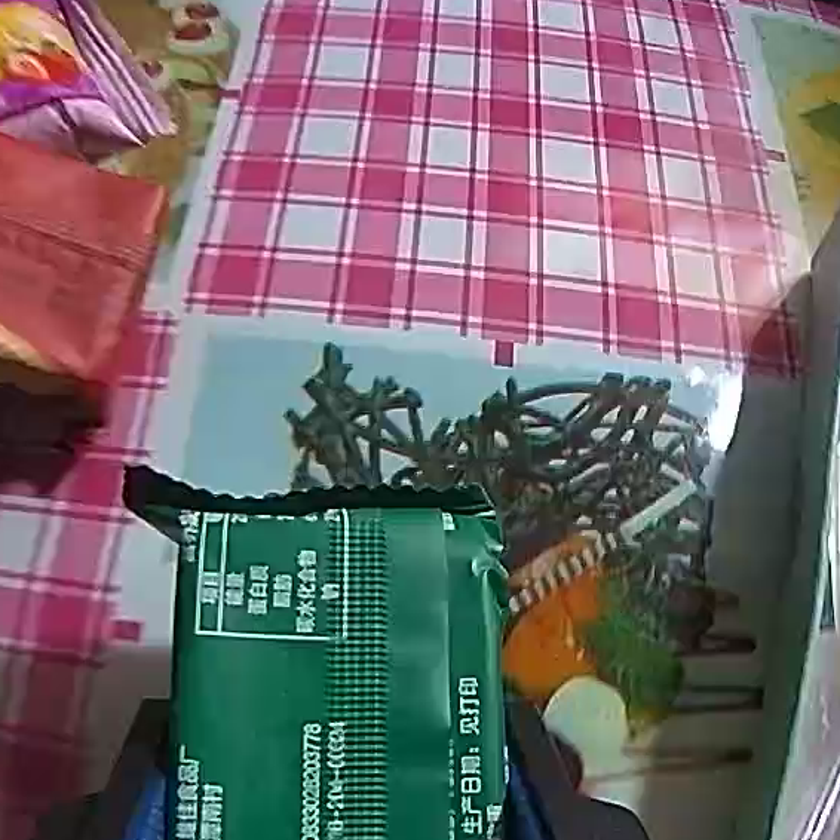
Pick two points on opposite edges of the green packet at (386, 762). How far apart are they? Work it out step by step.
Actual span ≈ 3.8 cm
Edge pixels: (172, 766), (504, 761)
Apparent span = √((504 - 172)² + (766 - 761)²) = 332 px
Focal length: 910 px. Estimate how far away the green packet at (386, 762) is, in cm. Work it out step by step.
Distance = focal length × actual span / apparent span = 910 × 3.8 / 332 = 10.4 cm
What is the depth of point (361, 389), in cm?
16.6
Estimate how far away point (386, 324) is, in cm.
17.0
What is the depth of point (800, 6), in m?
0.210
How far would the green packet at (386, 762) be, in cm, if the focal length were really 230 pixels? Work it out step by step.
Distance = focal length × actual span / apparent span = 230 × 3.8 / 332 = 2.6 cm
